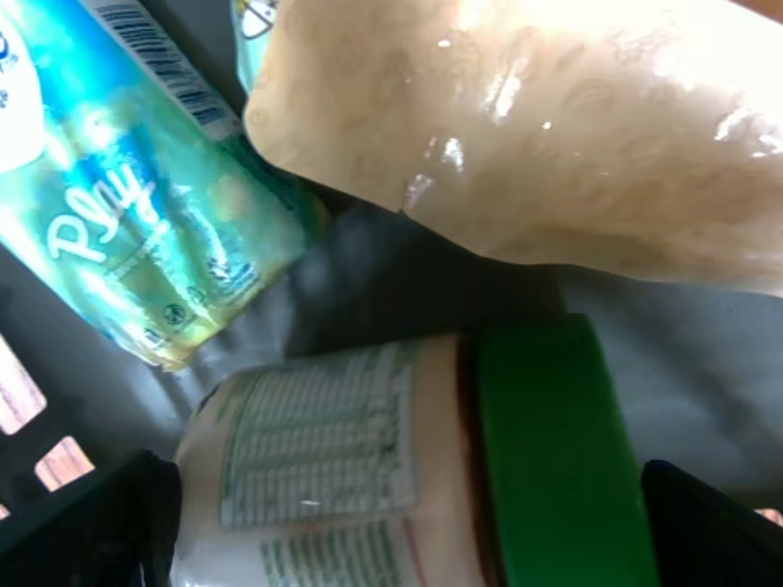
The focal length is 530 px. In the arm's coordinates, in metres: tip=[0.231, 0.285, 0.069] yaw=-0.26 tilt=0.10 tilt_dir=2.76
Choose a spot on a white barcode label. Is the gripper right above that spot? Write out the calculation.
White barcode label: at (149, 54)
Spot straight below the gripper: (399, 482)
Error right in the picture: about -0.051 m
Error up in the picture: about 0.069 m
Picture right, in the arm's axes = (cos(yaw), sin(yaw)) = (cos(-0.26), sin(-0.26)) = (0.966, -0.257)
Picture up, in the arm's axes = (-sin(yaw), cos(yaw)) = (0.257, 0.966)
Move = error right * picture right + error up * picture up = -0.051 * (0.966, -0.257) + 0.069 * (0.257, 0.966) = (-0.032, 0.080) m
Goal = tip + move = (0.231, 0.285) + (-0.032, 0.080) = (0.199, 0.365) m
Distance to move = sqrt((-0.032)^2 + 0.080^2) = 0.086 m
Lined up (within 0.02 m)? 0.086 >= 0.02, so no
